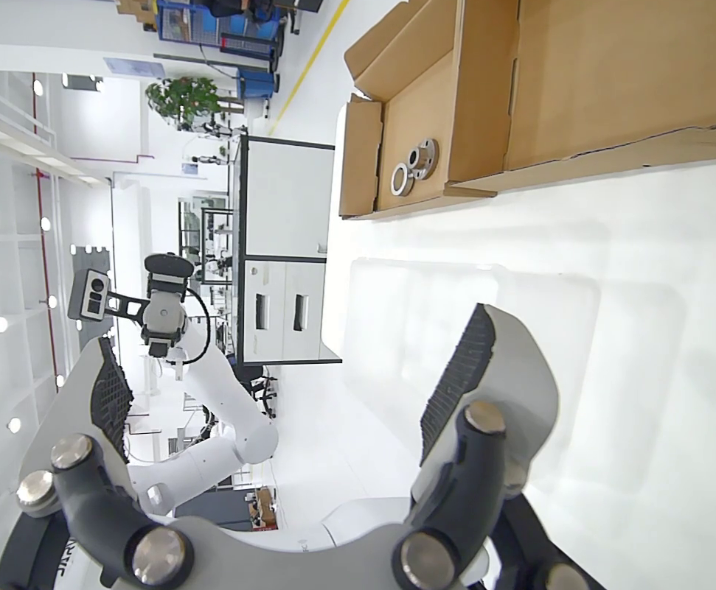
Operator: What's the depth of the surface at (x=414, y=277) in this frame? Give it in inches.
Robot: The depth is 22.1 inches.
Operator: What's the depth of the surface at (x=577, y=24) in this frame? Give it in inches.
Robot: The depth is 13.0 inches.
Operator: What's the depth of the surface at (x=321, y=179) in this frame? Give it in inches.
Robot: The depth is 45.7 inches.
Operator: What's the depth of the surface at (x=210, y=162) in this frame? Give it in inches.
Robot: The depth is 212.0 inches.
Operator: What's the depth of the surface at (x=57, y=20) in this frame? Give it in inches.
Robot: The depth is 122.9 inches.
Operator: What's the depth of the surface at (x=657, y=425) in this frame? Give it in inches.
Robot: The depth is 10.5 inches.
